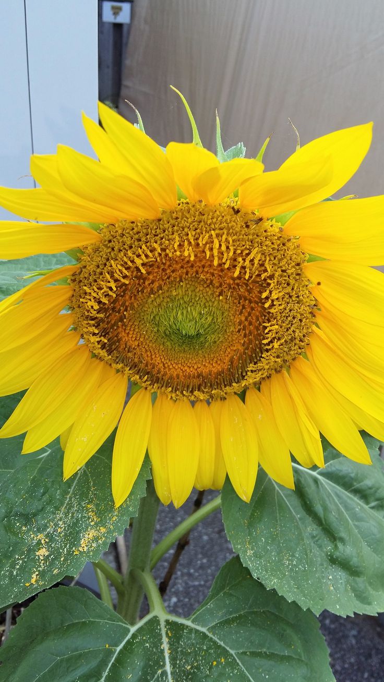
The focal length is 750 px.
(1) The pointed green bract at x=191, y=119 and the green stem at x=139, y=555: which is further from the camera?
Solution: green stem
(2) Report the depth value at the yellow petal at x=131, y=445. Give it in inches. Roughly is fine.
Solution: 19
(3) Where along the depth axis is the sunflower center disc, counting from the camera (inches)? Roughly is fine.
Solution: 18
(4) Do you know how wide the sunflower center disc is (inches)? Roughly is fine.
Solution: 6
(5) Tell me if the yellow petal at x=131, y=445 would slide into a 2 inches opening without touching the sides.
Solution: Yes
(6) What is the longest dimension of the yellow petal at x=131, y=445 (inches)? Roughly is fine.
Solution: 3
